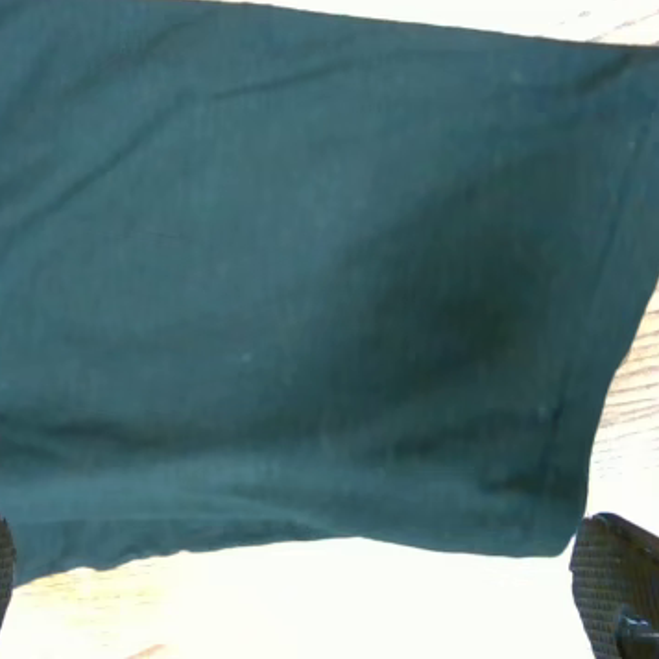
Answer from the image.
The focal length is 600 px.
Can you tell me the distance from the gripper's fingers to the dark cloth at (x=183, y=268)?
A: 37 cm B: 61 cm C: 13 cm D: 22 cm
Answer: D: 22 cm
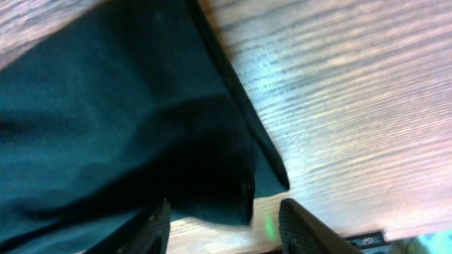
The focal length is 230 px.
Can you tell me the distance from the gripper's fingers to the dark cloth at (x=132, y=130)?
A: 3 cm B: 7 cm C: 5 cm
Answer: B: 7 cm
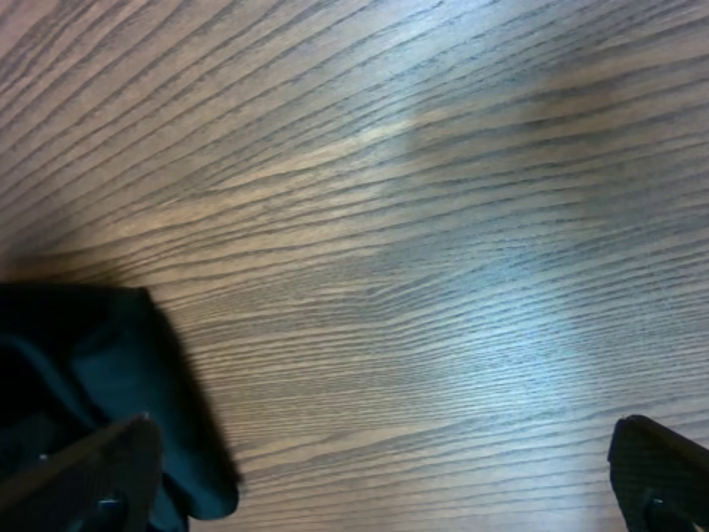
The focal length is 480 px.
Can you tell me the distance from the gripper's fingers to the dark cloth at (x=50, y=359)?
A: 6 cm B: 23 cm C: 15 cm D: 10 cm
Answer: B: 23 cm
